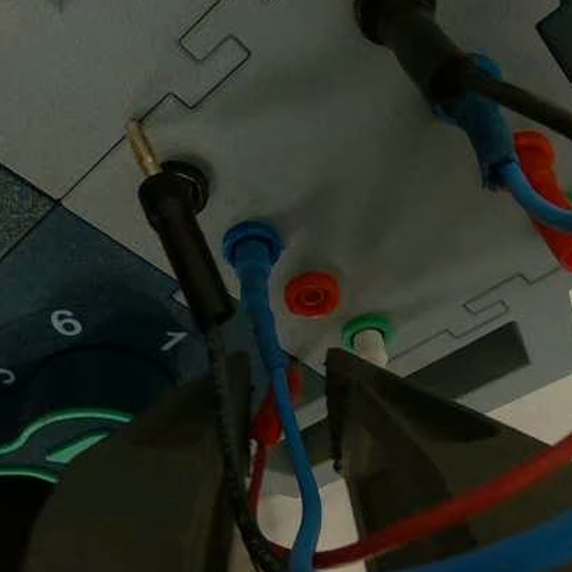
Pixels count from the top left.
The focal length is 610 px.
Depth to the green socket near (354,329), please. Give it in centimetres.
16 cm.
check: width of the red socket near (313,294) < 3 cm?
Yes.
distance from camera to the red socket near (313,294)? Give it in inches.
6 in.
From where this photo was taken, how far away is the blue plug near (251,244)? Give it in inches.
5 in.
